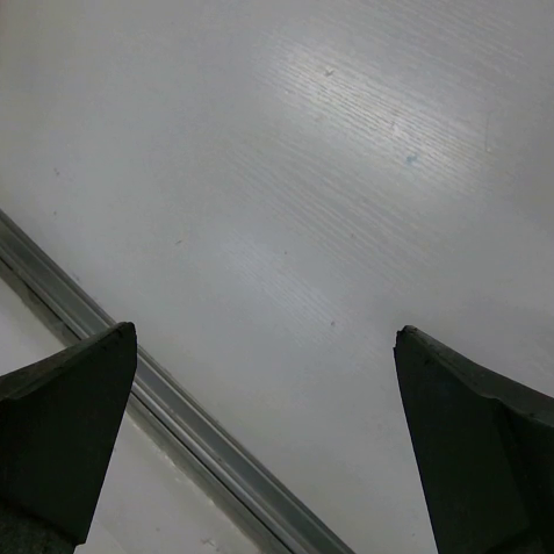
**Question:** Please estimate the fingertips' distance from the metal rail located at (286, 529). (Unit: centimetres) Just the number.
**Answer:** 28.5

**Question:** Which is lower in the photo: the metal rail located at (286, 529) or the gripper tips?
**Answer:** the metal rail located at (286, 529)

